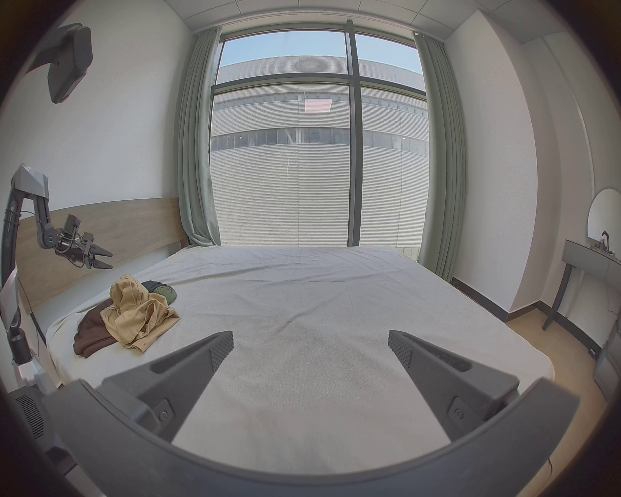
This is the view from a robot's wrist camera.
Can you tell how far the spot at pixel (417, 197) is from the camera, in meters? about 1.40 m
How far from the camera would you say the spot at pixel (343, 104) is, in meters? about 1.29 m
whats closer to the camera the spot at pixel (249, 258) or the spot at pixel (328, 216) the spot at pixel (249, 258)
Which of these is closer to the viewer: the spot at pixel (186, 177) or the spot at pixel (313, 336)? the spot at pixel (313, 336)
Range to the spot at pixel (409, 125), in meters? about 1.25 m
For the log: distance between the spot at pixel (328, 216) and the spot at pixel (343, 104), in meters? about 1.13 m
